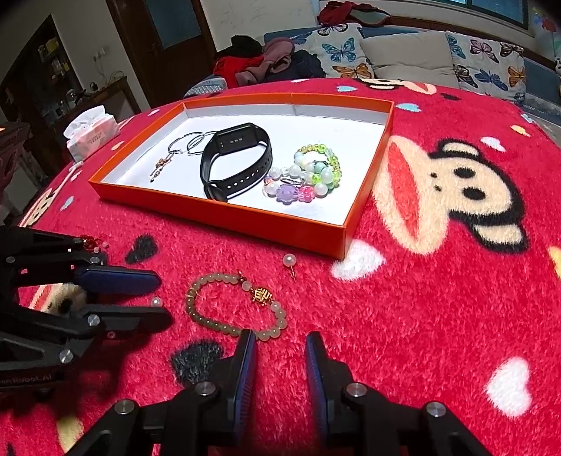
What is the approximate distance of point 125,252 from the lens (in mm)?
199

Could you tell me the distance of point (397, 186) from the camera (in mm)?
192

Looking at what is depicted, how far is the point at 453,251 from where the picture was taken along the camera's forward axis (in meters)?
0.142

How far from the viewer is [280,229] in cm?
15.9

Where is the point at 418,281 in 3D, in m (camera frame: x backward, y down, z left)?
(-0.135, 0.028, -0.078)

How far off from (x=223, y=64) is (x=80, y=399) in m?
1.603

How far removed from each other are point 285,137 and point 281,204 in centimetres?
10.5

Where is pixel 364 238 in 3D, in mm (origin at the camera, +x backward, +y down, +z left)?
(-165, 6, -53)

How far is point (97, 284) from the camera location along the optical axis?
140 mm

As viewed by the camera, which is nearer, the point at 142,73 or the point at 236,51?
the point at 236,51

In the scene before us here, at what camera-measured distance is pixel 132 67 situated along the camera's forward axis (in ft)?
6.367

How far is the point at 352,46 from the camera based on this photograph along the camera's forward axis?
135.7 cm

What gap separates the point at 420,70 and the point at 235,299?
1762mm

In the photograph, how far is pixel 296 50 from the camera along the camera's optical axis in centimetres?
142.0

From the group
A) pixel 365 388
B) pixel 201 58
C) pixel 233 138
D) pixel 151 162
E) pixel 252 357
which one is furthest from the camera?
pixel 201 58

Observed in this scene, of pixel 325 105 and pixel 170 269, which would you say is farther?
pixel 325 105

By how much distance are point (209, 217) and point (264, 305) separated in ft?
0.258

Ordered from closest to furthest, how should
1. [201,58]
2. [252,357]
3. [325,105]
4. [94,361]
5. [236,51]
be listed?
[252,357], [94,361], [325,105], [236,51], [201,58]

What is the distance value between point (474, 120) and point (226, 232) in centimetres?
32.5

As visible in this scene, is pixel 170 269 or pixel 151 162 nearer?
pixel 170 269

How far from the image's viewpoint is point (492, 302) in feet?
0.361

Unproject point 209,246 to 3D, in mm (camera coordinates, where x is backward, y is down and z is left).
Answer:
(-186, 12, 50)

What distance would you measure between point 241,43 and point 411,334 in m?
1.733
